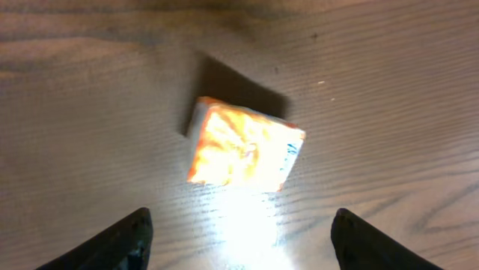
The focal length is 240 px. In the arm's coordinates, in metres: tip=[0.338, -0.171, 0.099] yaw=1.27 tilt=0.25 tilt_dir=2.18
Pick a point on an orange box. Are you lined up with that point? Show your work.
Orange box: pixel (247, 143)
Where the gripper would land: (223, 156)
Gap right in the image: about 0.016 m
Gap up in the image: about 0.008 m
Image right, in the arm's axes = (cos(yaw), sin(yaw)) = (cos(1.27), sin(1.27)) = (0.296, 0.955)
Image up, in the arm's axes = (-sin(yaw), cos(yaw)) = (-0.955, 0.296)
Move = gap right * image right + gap up * image up = 0.016 * (0.296, 0.955) + 0.008 * (-0.955, 0.296) = (-0.003, 0.018) m
Goal = tip + move = (0.338, -0.171) + (-0.003, 0.018) = (0.335, -0.153) m
Distance to move = sqrt((-0.003)^2 + 0.018^2) = 0.018 m
Lined up (within 0.02 m)? 0.018 < 0.02, so yes
